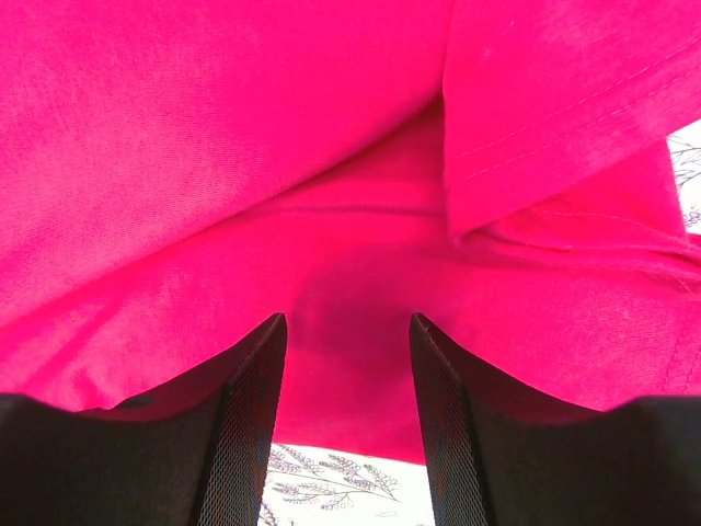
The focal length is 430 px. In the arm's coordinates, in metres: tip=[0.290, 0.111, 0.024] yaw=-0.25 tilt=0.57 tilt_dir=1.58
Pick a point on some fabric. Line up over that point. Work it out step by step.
Fabric: pixel (217, 163)
Spot straight below the gripper: (352, 309)
Gap right in the picture ≈ -0.041 m
Gap up in the picture ≈ 0.053 m
Picture right, in the arm's axes = (cos(yaw), sin(yaw)) = (cos(-0.25), sin(-0.25)) = (0.969, -0.247)
Picture up, in the arm's axes = (-sin(yaw), cos(yaw)) = (0.247, 0.969)
Move = gap right × picture right + gap up × picture up = -0.041 × (0.969, -0.247) + 0.053 × (0.247, 0.969) = (-0.027, 0.061) m
Goal = tip + move = (0.290, 0.111) + (-0.027, 0.061) = (0.263, 0.172) m
Distance to move = √((-0.027)² + 0.061²) = 0.067 m
Lined up before the move (within 0.02 m)? 0.067 ≥ 0.02, so no
